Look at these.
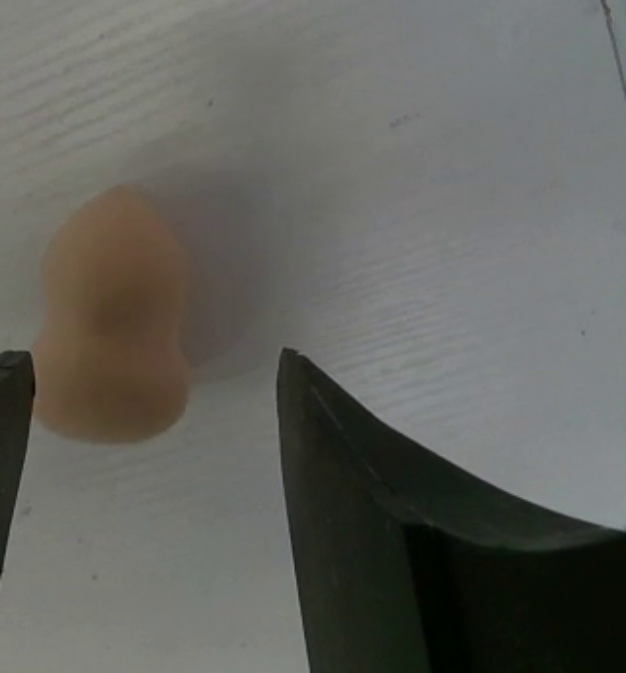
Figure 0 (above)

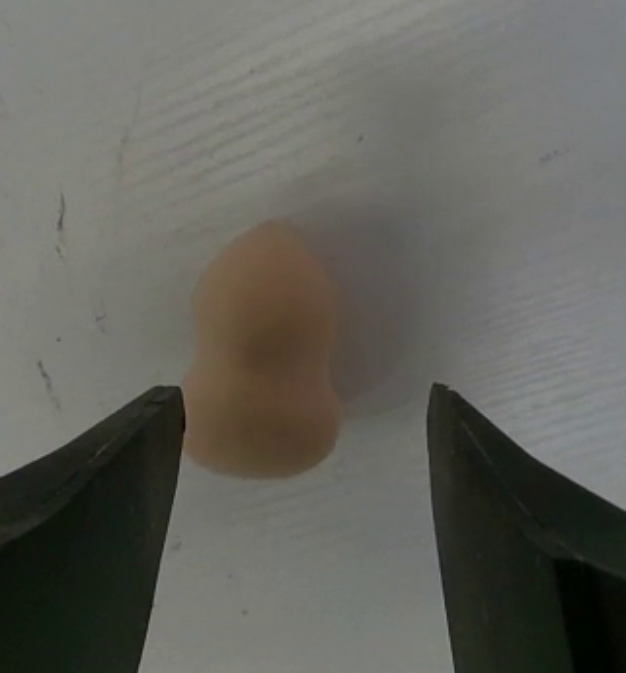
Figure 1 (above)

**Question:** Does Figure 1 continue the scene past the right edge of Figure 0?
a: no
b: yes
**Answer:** a

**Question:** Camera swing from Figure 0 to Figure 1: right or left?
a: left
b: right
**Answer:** a

